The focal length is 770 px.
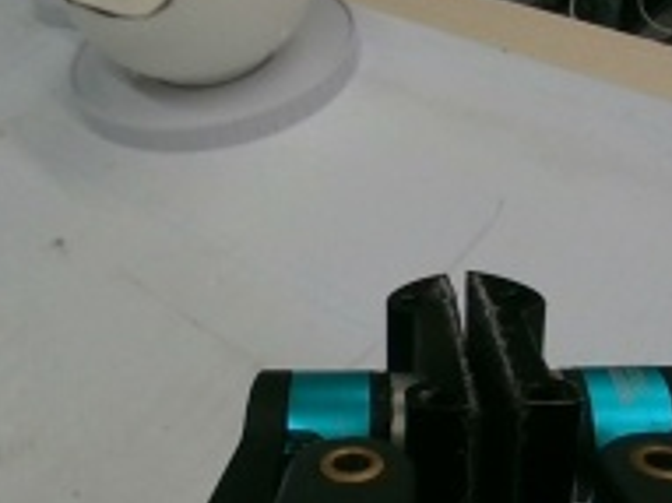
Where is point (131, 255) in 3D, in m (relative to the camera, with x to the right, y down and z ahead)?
(-0.094, 0.002, 0.360)

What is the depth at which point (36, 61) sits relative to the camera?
0.50m

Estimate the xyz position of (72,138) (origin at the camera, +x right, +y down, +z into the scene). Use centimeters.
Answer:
(-14.4, -6.1, 43.5)

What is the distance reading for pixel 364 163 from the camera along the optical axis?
15.13 inches

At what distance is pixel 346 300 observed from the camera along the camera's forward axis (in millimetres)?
320

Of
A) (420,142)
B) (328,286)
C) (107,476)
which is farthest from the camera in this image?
(420,142)

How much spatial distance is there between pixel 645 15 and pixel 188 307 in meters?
1.56

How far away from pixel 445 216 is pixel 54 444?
0.19 m

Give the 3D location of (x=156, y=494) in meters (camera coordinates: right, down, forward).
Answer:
(-0.063, 0.086, 0.268)

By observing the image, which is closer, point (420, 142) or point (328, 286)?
point (328, 286)

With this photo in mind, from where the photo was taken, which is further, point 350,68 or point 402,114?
point 350,68

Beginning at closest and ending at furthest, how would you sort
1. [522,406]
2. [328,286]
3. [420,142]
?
[522,406]
[328,286]
[420,142]

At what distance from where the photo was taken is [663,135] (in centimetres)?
36.6

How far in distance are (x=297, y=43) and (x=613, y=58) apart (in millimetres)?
185

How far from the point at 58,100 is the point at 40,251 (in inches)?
5.21

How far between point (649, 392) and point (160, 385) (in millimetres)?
247

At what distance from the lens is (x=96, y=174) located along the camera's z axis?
409 mm

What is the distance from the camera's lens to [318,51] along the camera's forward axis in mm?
439

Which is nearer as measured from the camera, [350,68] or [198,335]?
[198,335]

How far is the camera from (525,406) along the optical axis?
0.08 metres

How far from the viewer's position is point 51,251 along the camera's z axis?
0.37 meters

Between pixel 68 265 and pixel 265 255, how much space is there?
0.09 meters

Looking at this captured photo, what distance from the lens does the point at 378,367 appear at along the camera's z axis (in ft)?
0.96
